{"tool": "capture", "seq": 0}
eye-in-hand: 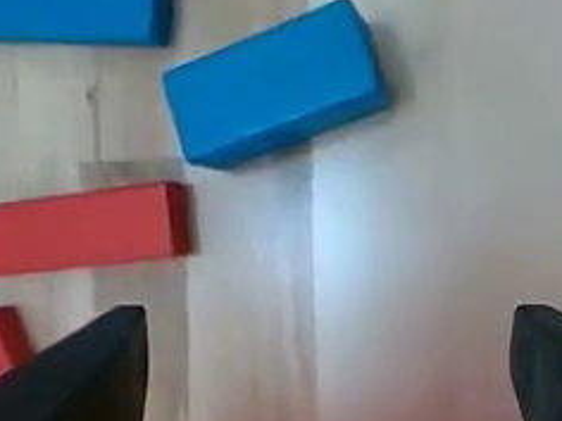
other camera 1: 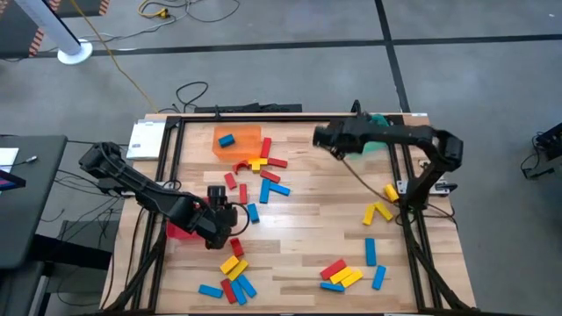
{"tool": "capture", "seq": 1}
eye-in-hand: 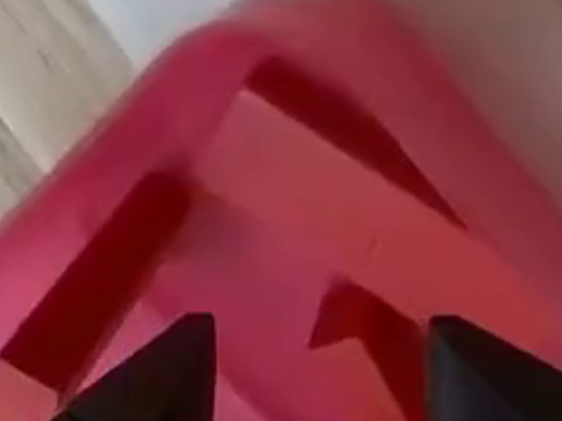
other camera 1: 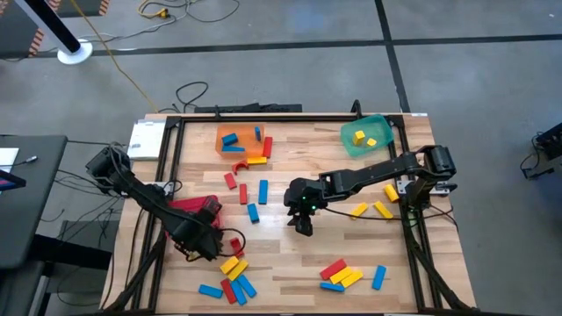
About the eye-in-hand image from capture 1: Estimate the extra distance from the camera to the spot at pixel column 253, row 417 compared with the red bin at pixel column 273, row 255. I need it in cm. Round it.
3 cm

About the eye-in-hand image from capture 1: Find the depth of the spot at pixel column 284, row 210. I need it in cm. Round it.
18 cm

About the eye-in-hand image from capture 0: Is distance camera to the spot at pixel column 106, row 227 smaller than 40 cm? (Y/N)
Y

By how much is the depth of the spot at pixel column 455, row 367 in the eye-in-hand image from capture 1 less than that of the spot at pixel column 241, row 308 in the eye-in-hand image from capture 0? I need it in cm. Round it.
16 cm

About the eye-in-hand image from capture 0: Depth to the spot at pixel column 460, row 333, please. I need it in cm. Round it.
23 cm

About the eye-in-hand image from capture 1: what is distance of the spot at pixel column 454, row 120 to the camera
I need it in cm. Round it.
17 cm

